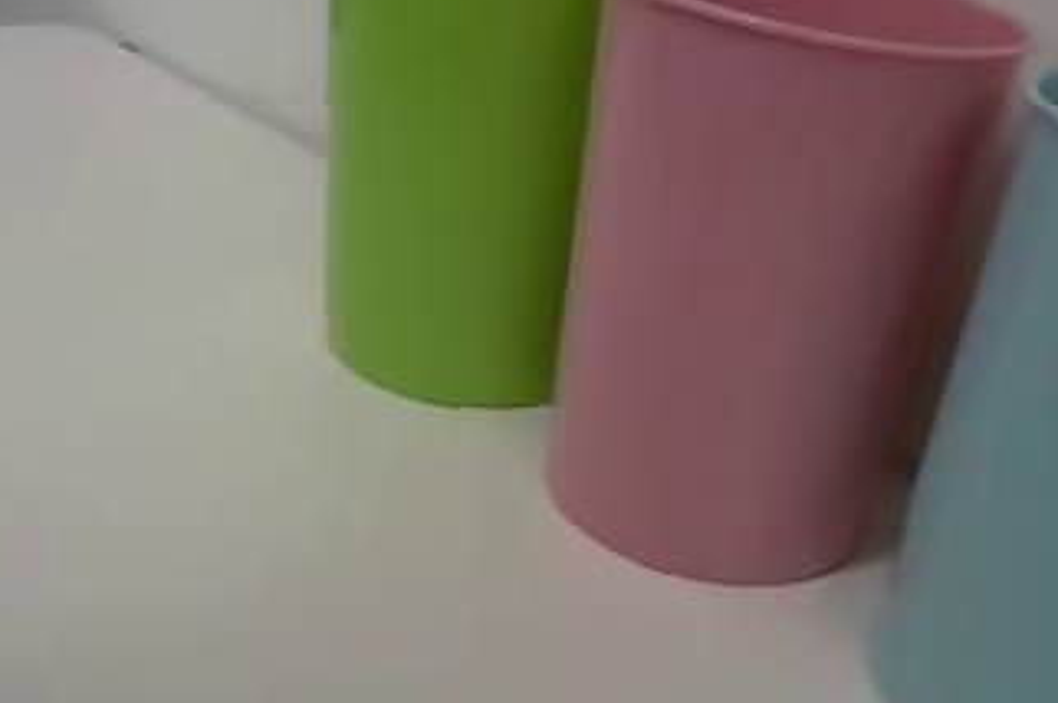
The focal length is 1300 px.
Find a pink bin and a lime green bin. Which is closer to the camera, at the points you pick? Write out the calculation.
Pink bin: at (767, 202), depth ≈ 44.5 cm
Lime green bin: at (461, 60), depth ≈ 53.3 cm
Compare the depths: 44.5 < 53.3
Closer to the camera: pink bin
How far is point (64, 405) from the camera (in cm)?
57.4
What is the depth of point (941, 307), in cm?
53.9
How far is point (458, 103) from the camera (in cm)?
54.4
